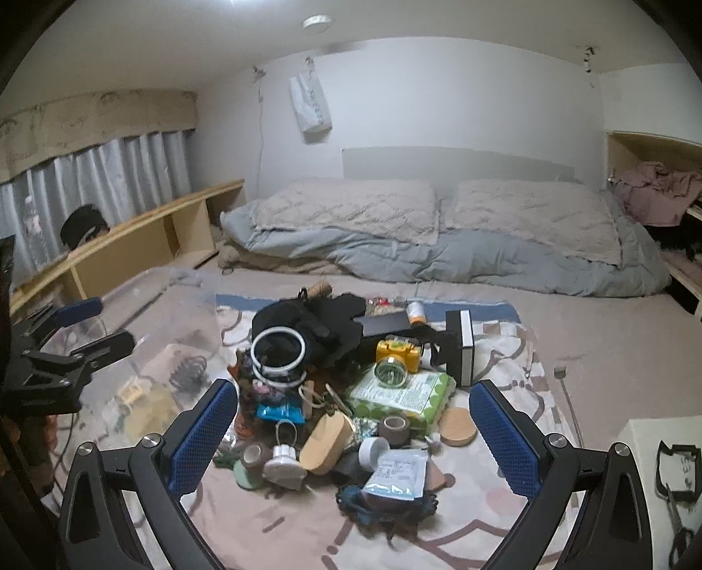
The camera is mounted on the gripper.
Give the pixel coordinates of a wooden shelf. (143, 246)
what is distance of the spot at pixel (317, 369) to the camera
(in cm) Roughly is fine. About 38 centimetres.
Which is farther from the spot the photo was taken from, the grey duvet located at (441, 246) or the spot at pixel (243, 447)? The grey duvet located at (441, 246).
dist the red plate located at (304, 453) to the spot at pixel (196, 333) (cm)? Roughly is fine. I don't see the red plate anywhere in the frame.
